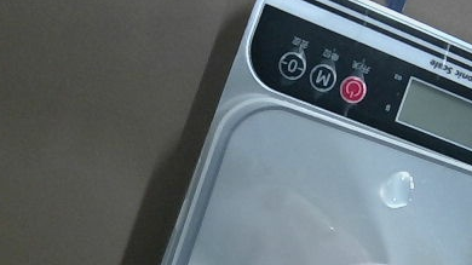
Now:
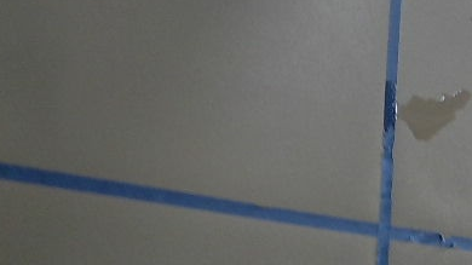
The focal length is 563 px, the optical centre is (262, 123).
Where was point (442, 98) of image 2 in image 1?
out of view
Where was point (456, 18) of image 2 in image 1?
out of view
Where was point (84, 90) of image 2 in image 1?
out of view
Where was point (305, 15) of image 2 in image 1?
out of view
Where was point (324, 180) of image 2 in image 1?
out of view
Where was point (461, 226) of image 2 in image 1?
out of view
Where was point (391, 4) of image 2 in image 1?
out of view
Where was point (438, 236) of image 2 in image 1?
out of view
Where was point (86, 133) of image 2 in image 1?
out of view
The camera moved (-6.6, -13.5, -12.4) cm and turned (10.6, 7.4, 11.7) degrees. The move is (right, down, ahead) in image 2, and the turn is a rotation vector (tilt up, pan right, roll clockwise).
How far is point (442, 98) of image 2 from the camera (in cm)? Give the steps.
Same point in image 1: out of view, so can't triangulate
Depth ≈ 45.7 cm
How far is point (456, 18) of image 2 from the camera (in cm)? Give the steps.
Same point in image 1: out of view, so can't triangulate
Depth ≈ 47.7 cm
